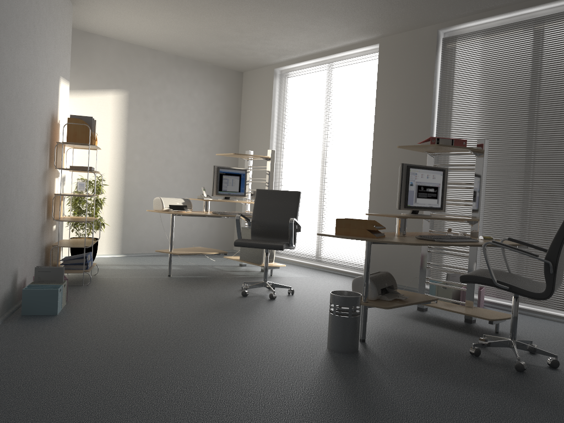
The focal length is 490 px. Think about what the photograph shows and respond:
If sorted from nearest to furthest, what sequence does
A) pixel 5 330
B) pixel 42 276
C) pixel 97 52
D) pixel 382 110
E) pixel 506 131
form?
1. pixel 5 330
2. pixel 42 276
3. pixel 506 131
4. pixel 382 110
5. pixel 97 52

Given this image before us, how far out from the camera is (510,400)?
2542 mm

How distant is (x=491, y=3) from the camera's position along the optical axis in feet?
15.7

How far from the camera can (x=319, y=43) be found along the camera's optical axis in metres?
6.34

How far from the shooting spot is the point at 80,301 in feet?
13.5

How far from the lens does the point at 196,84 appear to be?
754 centimetres

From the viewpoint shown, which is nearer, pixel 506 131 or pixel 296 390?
pixel 296 390

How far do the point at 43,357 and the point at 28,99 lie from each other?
2.14 metres

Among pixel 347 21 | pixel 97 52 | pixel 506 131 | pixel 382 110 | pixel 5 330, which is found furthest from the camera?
pixel 97 52

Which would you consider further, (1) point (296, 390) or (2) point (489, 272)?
(2) point (489, 272)

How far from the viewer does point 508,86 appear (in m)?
4.88

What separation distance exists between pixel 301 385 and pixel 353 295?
3.00 feet

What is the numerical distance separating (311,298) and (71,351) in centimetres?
246

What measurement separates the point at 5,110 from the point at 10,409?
2071mm

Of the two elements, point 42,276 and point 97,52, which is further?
point 97,52

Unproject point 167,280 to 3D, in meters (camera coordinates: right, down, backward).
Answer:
(-1.25, 0.75, -5.31)

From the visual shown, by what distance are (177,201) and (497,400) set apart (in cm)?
408

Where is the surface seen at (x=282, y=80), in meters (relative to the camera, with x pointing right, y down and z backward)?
(0.01, -2.04, -7.57)

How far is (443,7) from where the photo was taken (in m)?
4.95

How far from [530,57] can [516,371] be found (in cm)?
317

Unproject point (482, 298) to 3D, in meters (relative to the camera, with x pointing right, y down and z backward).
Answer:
(1.95, 0.85, -4.77)

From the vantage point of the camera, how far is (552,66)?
458 centimetres

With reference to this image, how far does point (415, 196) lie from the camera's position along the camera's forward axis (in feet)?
13.1
